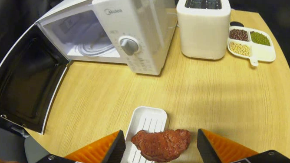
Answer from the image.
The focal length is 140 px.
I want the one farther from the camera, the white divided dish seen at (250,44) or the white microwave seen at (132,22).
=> Between the white divided dish seen at (250,44) and the white microwave seen at (132,22), the object deeper in the scene is the white divided dish.
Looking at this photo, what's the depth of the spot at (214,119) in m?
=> In camera coordinates, the spot at (214,119) has a depth of 0.268 metres.
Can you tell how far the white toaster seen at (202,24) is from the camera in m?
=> The range from the camera to the white toaster seen at (202,24) is 0.252 metres.
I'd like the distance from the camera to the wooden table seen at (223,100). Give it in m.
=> From the lens, the wooden table seen at (223,100) is about 0.281 metres away.
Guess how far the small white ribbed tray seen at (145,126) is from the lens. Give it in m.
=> The small white ribbed tray seen at (145,126) has a depth from the camera of 0.279 metres.
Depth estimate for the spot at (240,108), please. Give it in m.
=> The camera sees the spot at (240,108) at a depth of 0.256 metres.
